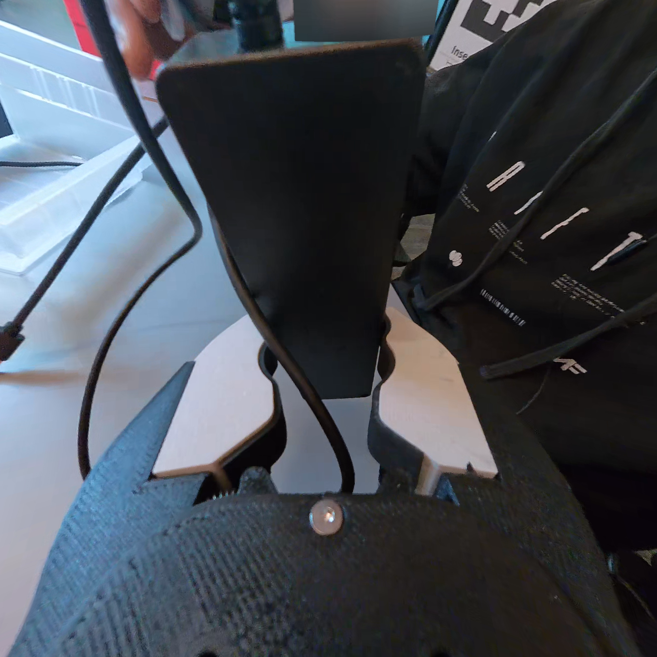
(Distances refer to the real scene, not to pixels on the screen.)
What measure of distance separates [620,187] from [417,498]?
290 millimetres

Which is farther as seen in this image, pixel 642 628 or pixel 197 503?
pixel 642 628

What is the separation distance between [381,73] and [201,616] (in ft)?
0.287

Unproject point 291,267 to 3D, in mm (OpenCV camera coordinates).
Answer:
(-11, -18, 80)

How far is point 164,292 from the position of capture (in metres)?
0.247

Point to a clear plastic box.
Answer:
(46, 160)

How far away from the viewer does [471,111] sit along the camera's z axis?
294 millimetres

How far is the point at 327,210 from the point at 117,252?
0.280 meters

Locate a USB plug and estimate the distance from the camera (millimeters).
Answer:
(9,337), 169 millimeters

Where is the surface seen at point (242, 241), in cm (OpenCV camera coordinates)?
(-2.3, -2.3, 7.2)

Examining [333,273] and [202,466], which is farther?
[333,273]

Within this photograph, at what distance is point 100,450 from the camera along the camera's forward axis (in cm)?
16.4

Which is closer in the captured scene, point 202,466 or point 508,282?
point 202,466

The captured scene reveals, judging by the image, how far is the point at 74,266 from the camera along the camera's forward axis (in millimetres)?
236

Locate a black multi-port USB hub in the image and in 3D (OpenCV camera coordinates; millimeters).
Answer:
[295,178], at (-7, -32, 59)

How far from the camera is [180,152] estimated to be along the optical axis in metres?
0.401

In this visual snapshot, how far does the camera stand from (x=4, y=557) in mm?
129

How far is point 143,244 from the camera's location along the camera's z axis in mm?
275

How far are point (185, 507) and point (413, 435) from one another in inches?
2.05

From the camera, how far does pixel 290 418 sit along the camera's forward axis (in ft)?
0.689
